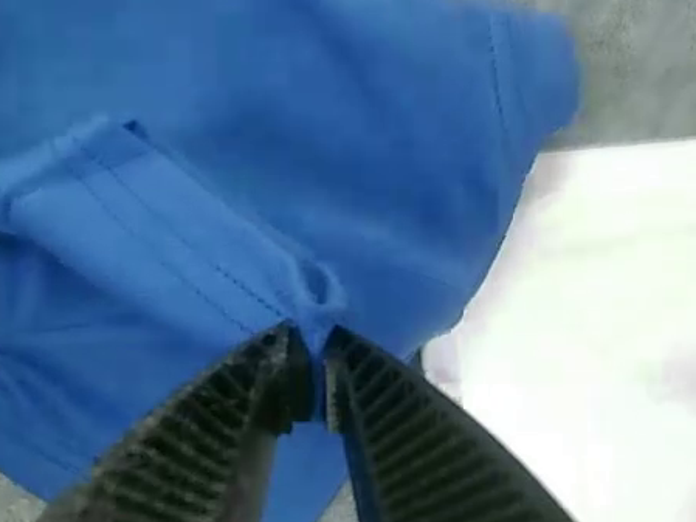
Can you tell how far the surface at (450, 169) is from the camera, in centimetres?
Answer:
Approximately 20.8 centimetres.
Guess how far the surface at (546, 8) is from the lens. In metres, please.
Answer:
Approximately 0.237 metres.
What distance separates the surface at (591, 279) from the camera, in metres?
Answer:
Approximately 0.240 metres.
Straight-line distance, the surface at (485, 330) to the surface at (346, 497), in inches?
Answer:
Approximately 3.0 inches.
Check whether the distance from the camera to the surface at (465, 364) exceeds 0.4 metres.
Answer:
No.
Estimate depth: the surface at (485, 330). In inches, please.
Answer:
Approximately 9.4 inches.
